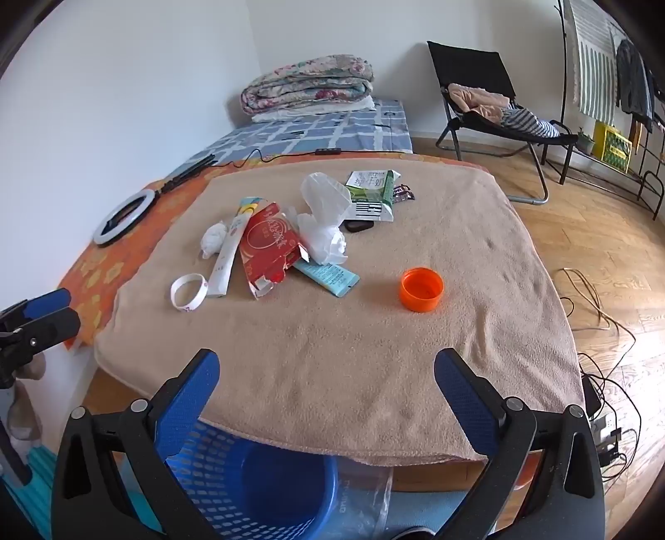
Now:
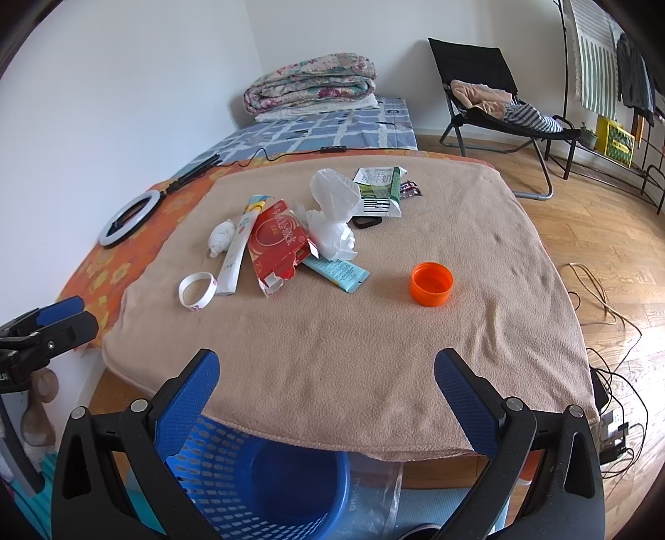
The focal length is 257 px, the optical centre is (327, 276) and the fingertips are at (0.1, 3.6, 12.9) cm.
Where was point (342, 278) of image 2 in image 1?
[332, 282]
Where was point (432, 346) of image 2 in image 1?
[421, 352]
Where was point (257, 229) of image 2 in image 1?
[249, 231]
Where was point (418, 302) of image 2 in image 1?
[407, 307]
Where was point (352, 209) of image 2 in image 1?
[342, 213]
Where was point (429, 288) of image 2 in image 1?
[419, 294]
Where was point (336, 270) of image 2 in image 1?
[326, 274]
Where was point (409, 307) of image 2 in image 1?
[397, 312]
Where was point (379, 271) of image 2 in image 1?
[368, 275]
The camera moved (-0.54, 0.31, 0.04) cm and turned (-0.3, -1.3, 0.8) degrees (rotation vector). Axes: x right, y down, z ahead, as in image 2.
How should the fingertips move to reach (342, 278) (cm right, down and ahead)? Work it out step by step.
In image 1: (332, 282)
Lens distortion: small
With the camera's turn undone = (332, 282) rotated by (0.3, 1.3, -0.8) degrees = (338, 281)
Disparity in x = 338 − 342 = -4 px, too small to triangulate
Estimated depth ≈ 29.4 cm
Right of the camera = (x − centre x) × depth ÷ focal length = (342 − 327) × 29.4 ÷ 257 = 1.7 cm
Down from the camera = (y − centre y) × depth ÷ focal length = (278 − 276) × 29.4 ÷ 257 = 0.2 cm
From the fingertips = (right, down, depth) − fingertips = (1.7, 0.2, 29.4) − (0.1, 3.6, 12.9) = (1.6, -3.4, 16.5) cm
Between the fingers? no
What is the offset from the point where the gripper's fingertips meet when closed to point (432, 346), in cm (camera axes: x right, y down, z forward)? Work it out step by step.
In image 1: (421, 352)
Lens distortion: small
With the camera's turn undone = (421, 352) rotated by (0.3, 1.3, -0.8) degrees = (429, 350)
Disparity in y = 350 − 346 = 4 px, too small to triangulate
Estimated depth ≈ 22.6 cm
Right of the camera ≈ 10.2 cm
Down from the camera ≈ 6.8 cm
From the fingertips = (right, down, depth) − fingertips = (10.2, 6.8, 22.6) − (0.1, 3.6, 12.9) = (10.1, 3.2, 9.7) cm
Between the fingers? no
